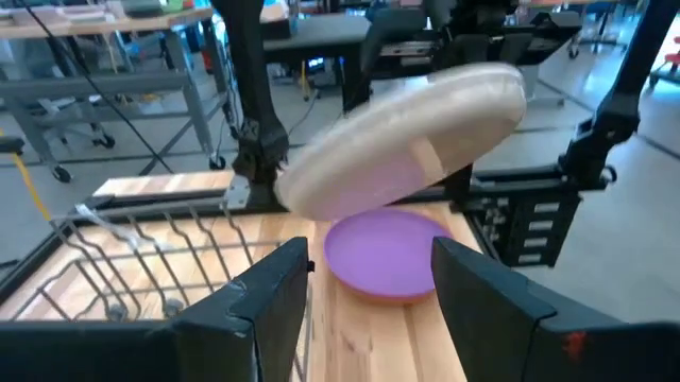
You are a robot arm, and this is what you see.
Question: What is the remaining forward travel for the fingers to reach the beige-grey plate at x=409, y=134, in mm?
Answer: About 84 mm.

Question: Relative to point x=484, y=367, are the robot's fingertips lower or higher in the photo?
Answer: Higher.

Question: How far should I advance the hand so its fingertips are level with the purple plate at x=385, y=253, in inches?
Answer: About 14.6 in.

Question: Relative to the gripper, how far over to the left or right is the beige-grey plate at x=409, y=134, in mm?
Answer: Right 25 mm.

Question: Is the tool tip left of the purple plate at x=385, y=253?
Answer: Yes.

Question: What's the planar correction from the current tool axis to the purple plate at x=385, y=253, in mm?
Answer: Right 54 mm and down 211 mm.

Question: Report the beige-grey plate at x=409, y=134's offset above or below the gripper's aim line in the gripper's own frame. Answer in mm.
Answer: Up 23 mm.

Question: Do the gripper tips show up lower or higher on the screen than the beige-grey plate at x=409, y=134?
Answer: Lower.

